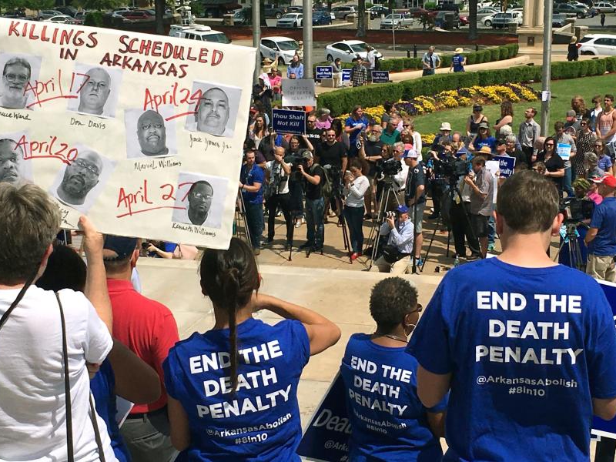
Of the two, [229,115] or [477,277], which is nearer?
[477,277]

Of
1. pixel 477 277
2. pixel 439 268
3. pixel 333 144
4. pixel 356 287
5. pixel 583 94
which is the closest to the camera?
pixel 477 277

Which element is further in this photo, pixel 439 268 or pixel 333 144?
pixel 333 144

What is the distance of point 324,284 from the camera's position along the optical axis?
10393 mm

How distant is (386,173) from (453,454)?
11404 millimetres

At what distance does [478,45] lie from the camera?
5319cm

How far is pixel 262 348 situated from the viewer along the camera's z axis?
11.4 ft

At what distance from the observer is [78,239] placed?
7.92 m

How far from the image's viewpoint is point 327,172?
15558 mm

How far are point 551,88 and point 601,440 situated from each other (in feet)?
99.0

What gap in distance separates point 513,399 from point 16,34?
9.42ft

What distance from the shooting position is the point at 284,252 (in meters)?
15.1

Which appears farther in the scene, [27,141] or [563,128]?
[563,128]

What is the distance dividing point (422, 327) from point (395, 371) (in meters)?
0.92

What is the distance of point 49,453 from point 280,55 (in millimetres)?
43376

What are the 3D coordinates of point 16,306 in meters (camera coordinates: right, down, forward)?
(-0.91, 0.24, 2.90)

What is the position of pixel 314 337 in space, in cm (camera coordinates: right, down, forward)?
(3, 43, 373)

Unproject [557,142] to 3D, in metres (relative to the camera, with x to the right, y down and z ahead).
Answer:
(4.50, -1.60, 16.78)

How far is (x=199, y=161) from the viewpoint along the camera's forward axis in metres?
4.27

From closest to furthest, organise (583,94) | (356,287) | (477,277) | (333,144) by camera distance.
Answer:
(477,277)
(356,287)
(333,144)
(583,94)

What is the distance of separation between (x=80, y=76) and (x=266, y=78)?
2376 centimetres

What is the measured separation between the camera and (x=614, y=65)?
39.1 meters

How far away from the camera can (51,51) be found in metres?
4.38
